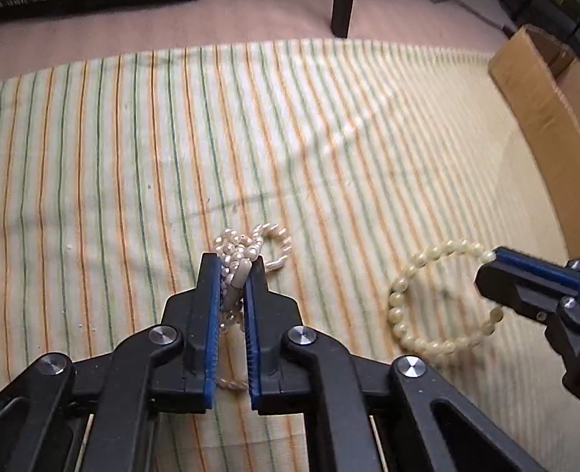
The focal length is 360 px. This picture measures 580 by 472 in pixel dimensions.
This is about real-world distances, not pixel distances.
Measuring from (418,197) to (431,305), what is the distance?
0.063 m

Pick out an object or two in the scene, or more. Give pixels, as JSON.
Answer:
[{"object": "bracelet", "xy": [402, 302]}, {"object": "white pearl necklace", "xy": [257, 244]}]

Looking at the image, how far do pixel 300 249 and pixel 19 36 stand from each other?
21.3 cm

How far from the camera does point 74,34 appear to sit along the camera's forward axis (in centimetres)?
16.2

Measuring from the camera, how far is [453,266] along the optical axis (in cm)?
19.4

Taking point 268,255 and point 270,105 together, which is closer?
point 268,255

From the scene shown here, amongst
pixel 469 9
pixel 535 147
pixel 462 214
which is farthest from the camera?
pixel 469 9

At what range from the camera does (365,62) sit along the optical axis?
229 mm

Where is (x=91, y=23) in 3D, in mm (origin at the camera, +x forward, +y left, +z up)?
(169, 123, 131)

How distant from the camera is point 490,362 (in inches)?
7.22

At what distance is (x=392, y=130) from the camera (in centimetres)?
21.3

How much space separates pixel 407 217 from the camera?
0.194m

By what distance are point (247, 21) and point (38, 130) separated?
0.157 m

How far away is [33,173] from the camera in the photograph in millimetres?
130

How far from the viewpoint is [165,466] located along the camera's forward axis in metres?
0.116

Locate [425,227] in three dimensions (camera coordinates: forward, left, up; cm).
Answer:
(19.6, -7.8, 0.3)

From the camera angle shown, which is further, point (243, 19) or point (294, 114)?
point (243, 19)

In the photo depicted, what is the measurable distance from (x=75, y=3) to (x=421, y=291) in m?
0.272
